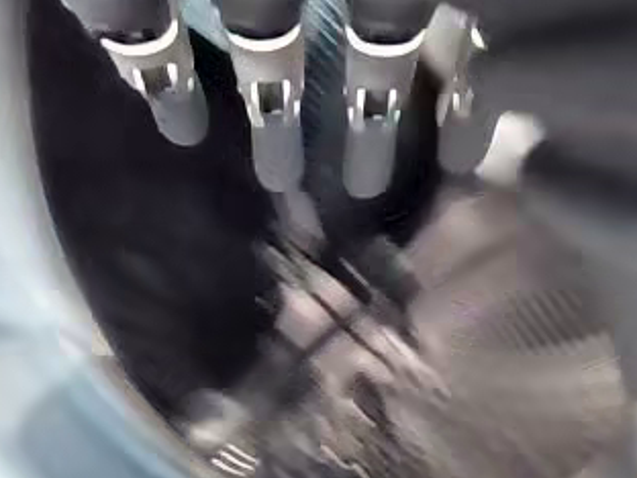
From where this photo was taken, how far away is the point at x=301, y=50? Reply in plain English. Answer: About 143 millimeters from the camera.
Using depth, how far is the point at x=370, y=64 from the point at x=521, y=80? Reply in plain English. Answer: It comes to 81 millimeters.
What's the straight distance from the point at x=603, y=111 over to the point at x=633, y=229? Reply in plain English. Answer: About 13 millimeters.
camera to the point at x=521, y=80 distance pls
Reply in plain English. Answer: Looks like 66 millimeters.
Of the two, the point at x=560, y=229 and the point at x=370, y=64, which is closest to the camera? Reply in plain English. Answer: Pretty sure it's the point at x=560, y=229.
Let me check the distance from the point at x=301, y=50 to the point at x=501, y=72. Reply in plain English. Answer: Looks like 83 millimeters.
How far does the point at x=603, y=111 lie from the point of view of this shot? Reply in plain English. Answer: 61 millimeters, roughly.
